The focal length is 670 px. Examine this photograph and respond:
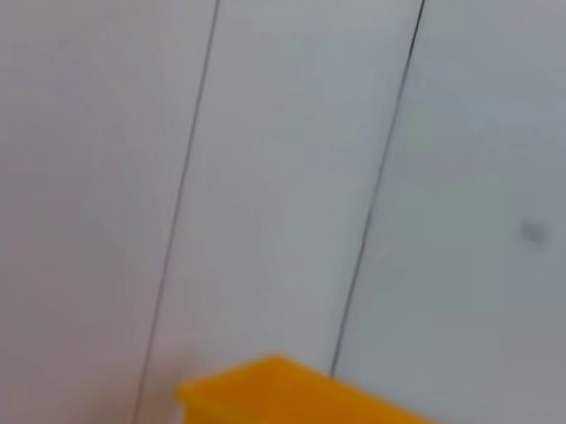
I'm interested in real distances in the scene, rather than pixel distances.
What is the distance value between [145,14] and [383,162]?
0.454 meters

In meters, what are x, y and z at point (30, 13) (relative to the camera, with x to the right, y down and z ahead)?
(-0.139, -0.109, 0.373)

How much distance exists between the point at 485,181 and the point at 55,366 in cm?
52.5

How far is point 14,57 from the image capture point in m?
0.373

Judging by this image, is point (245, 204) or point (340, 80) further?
point (340, 80)

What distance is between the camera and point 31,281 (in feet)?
1.386

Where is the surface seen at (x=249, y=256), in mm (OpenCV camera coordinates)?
(-32, 43, 639)

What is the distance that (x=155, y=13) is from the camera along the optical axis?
0.447 m

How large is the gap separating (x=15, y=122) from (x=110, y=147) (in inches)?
2.84

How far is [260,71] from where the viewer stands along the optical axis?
22.24 inches

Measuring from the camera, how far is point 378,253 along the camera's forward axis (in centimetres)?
84.2

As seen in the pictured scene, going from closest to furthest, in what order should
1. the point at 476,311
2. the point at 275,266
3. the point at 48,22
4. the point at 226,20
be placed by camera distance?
the point at 48,22, the point at 226,20, the point at 275,266, the point at 476,311

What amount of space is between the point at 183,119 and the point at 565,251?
0.476 meters

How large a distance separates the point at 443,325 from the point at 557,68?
1.056 ft

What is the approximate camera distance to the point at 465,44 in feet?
2.553

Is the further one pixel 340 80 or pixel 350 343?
pixel 350 343

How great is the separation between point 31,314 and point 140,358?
0.128m

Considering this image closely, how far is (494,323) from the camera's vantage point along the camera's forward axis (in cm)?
78.7

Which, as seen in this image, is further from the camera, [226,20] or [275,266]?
[275,266]

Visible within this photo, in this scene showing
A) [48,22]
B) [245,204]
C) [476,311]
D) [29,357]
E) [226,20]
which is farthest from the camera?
[476,311]

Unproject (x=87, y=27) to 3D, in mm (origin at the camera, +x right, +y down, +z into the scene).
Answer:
(-117, -110, 405)

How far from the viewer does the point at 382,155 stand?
2.738 feet

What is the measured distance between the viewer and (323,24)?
2.066 feet
